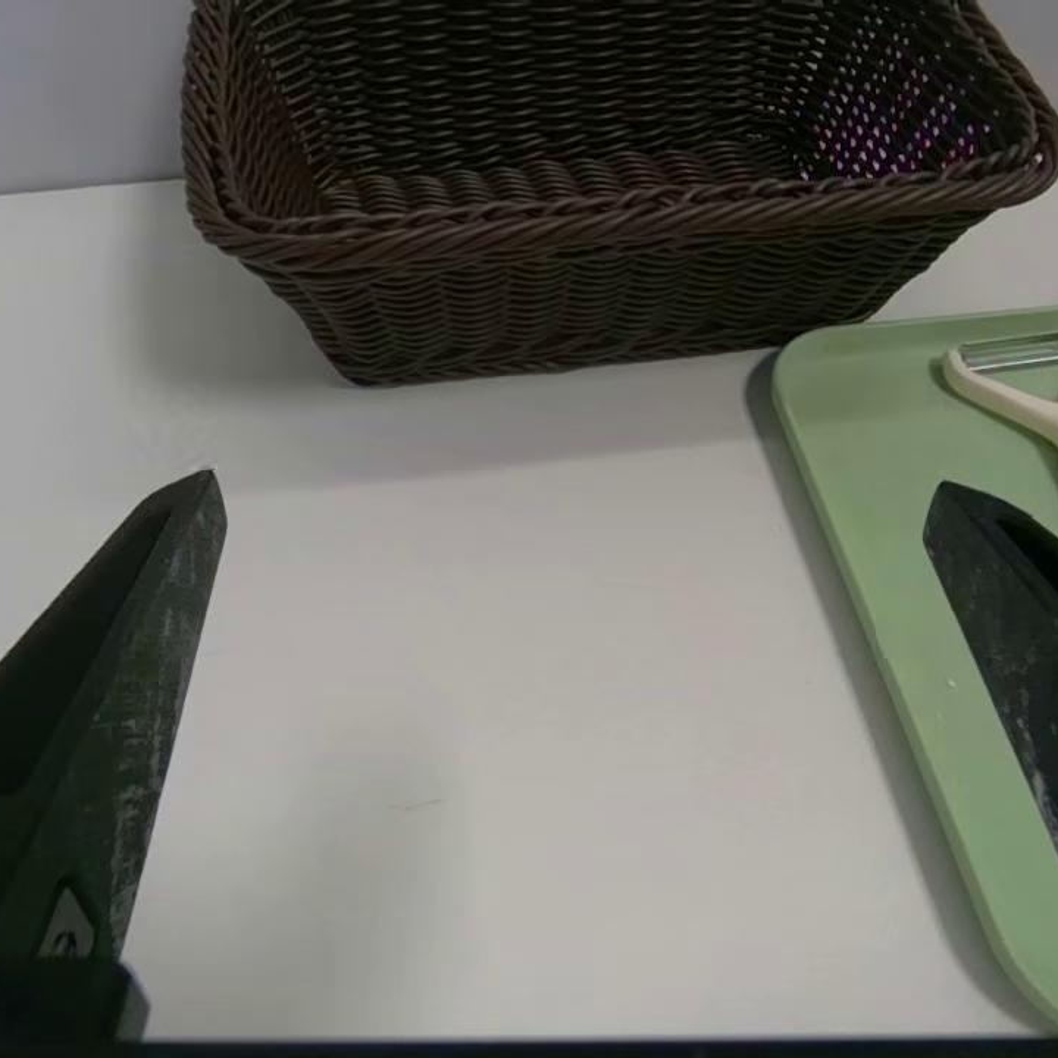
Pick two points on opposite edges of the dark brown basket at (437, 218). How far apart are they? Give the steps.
Physical size: about 27.6 cm
Edge pixels: (188, 191), (1041, 191)
Size in the image = 1041 - 188 = 853 px
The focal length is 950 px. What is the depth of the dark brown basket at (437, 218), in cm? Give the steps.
Distance from the camera = focal length * physical size / size in the image = 950 * 27.6 / 853 = 30.7 cm
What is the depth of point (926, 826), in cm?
27.9
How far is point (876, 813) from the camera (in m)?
0.281
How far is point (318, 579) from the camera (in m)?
0.334
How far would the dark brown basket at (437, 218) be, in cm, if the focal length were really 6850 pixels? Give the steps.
Distance from the camera = focal length * physical size / size in the image = 6850 * 27.6 / 853 = 221.6 cm
